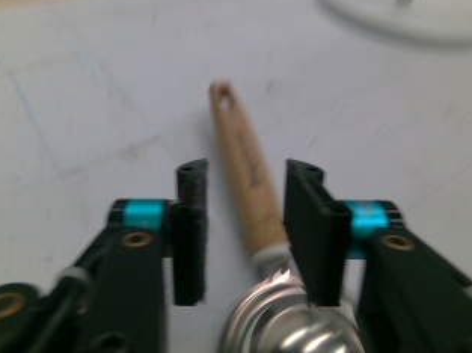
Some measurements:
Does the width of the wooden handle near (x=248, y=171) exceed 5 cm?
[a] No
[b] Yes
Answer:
a
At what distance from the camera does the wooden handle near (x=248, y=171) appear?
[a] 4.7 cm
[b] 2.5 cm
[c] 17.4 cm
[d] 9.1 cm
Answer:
c
